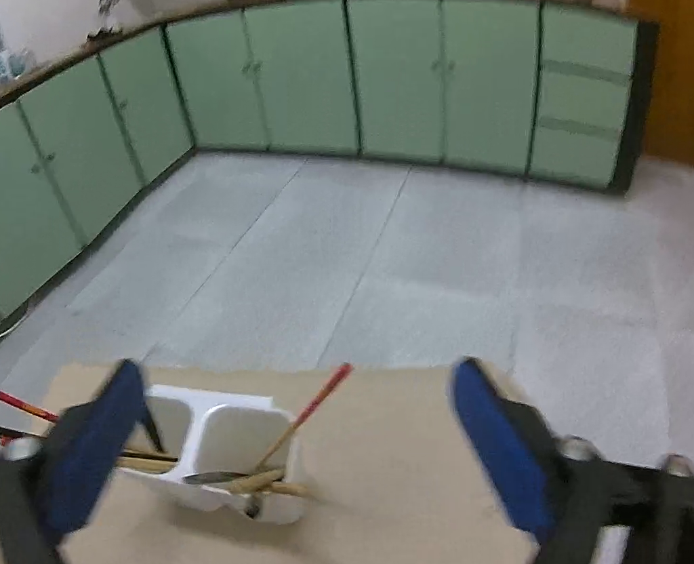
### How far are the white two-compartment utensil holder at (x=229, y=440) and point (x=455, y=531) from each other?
0.221 meters

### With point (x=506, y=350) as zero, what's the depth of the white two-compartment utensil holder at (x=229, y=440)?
-0.771 meters

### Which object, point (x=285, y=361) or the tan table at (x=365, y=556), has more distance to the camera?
point (x=285, y=361)

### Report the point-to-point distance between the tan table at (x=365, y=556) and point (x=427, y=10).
1.591 meters

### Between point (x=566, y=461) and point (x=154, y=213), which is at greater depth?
point (x=154, y=213)

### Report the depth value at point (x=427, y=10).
1.278 meters

